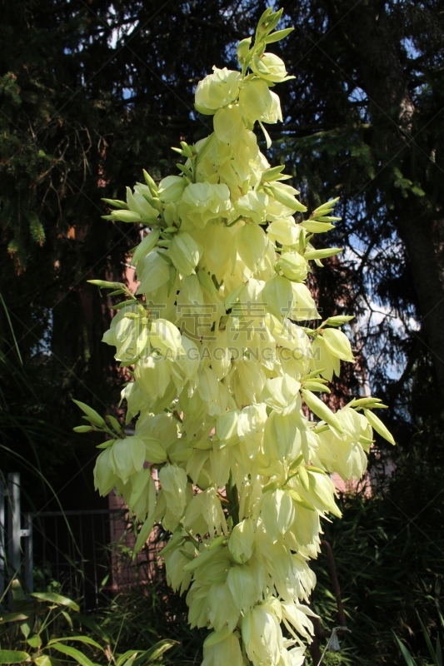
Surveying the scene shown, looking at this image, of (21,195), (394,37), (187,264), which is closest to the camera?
(187,264)

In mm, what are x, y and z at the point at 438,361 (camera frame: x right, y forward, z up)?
(1179, 3053, -156)

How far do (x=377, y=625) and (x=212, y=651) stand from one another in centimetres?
202

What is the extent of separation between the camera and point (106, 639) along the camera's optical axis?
6.31 feet

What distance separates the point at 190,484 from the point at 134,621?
188 centimetres

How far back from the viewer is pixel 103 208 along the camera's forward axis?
2750 mm

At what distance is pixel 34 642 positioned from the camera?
5.50 feet

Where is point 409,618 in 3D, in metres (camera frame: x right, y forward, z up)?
(0.88, 2.62, -1.34)

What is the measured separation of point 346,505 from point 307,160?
1.93 metres

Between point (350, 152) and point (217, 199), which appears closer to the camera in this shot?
point (217, 199)

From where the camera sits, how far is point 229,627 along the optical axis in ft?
2.80

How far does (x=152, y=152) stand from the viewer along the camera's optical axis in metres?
2.73

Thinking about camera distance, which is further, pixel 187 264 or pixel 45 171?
pixel 45 171

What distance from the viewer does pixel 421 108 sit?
2922 millimetres

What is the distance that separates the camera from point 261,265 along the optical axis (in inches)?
35.5

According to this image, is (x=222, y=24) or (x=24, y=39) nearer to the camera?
(x=24, y=39)

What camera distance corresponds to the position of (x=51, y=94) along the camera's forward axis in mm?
2609

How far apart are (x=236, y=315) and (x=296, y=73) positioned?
10.6 feet

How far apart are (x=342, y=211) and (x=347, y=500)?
1770mm

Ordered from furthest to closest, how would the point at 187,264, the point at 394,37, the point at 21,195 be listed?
1. the point at 394,37
2. the point at 21,195
3. the point at 187,264

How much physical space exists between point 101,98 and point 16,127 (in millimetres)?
668

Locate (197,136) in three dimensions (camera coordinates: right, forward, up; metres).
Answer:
(-0.12, 2.72, 0.95)

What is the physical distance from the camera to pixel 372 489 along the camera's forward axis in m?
3.35
